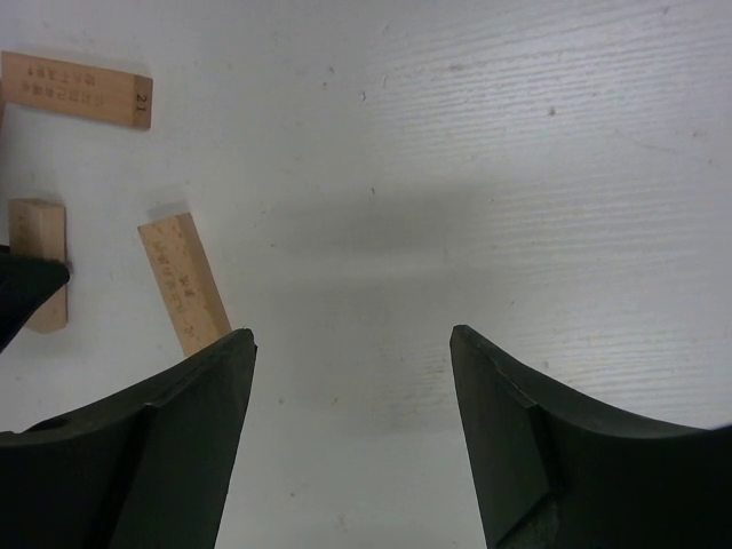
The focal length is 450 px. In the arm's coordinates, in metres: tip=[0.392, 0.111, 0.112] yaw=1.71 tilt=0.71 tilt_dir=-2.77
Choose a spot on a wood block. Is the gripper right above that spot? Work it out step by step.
Wood block: at (60, 86)
Where the gripper would land: (389, 285)
Error right in the picture ≈ -0.162 m
Error up in the picture ≈ 0.099 m
Picture right, in the arm's axes = (cos(yaw), sin(yaw)) = (cos(1.71), sin(1.71)) = (-0.139, 0.990)
Picture up, in the arm's axes = (-sin(yaw), cos(yaw)) = (-0.990, -0.139)
Move = error right × picture right + error up × picture up = -0.162 × (-0.139, 0.990) + 0.099 × (-0.990, -0.139) = (-0.075, -0.174) m
Goal = tip + move = (0.392, 0.111) + (-0.075, -0.174) = (0.317, -0.063) m
Distance to move = √((-0.075)² + (-0.174)²) = 0.189 m
Lined up (within 0.02 m)? 0.189 ≥ 0.02, so no
